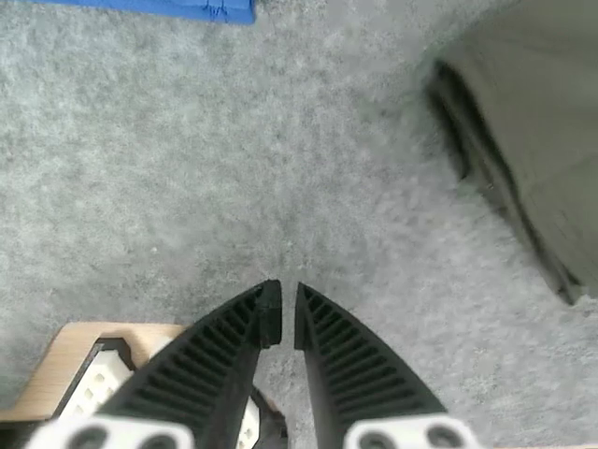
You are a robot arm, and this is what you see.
Of the two, pixel [497, 308] and pixel [501, 118], which one is farther back?
Answer: Pixel [497, 308]
camera to pixel [416, 311] distance pls
A rough figure will do.
Answer: 10 inches
Give me the range from the camera to pixel [524, 41]. A rough figure will do.
Answer: 8 inches
is the camera less than 19 inches away from the grey carpet seen at [187, 169]
Reply YES or NO.
Answer: YES
Does pixel [104, 124] appear deeper in the image than pixel [287, 311]? Reply YES or NO.
Answer: NO
Depth to pixel [194, 298], please. A rough figure will do.
Answer: 9 inches
Calculate the distance from the grey carpet seen at [187, 169] to pixel [501, 118]. A rough figure will do.
Answer: 6 inches
